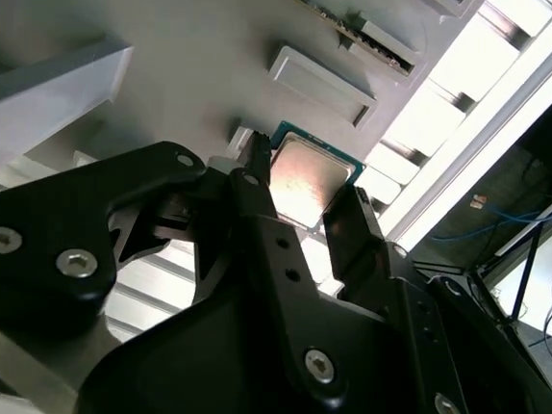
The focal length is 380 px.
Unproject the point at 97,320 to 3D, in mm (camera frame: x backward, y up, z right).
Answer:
(-68, -20, -32)

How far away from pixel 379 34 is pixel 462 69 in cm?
6.5

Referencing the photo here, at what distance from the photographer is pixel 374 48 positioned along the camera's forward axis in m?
0.17

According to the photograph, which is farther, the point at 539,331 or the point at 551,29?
the point at 539,331

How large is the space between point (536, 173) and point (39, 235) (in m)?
1.37

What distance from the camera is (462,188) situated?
24.2 cm

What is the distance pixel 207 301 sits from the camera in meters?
0.07

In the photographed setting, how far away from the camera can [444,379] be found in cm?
7.4

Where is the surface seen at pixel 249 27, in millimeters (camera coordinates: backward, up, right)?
(-190, 90, -13)

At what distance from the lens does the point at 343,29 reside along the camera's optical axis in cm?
16.8

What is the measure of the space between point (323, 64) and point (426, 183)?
0.337ft

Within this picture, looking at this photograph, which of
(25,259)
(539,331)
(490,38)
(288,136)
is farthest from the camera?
(539,331)

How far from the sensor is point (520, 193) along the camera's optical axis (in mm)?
1187

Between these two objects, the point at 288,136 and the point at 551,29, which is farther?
the point at 551,29

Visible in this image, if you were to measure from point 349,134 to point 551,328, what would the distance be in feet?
4.97

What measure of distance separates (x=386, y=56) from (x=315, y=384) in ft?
0.51

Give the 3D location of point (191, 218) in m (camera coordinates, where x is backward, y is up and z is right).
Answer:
(-0.109, -0.003, -0.024)

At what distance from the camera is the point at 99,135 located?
0.22 m

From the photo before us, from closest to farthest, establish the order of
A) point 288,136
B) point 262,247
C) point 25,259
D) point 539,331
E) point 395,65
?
point 25,259
point 262,247
point 288,136
point 395,65
point 539,331

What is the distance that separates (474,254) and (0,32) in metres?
1.43

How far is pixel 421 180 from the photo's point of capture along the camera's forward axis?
24.0cm

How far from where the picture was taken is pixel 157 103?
21.1 centimetres

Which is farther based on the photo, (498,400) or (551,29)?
(551,29)
